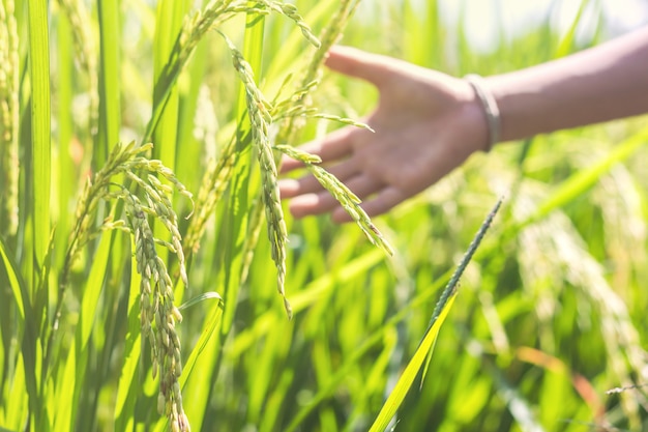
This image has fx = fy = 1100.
Query: the beaded bracelet @ x=487, y=109 vs point x=209, y=363, which is further away
Result: the beaded bracelet @ x=487, y=109
Query: Estimate depth: point x=576, y=75.
Result: 0.848 meters
Query: Depth of point x=479, y=88 from the viewer?
Result: 0.854 meters
Query: depth from camera for point x=504, y=104
Result: 0.859 meters
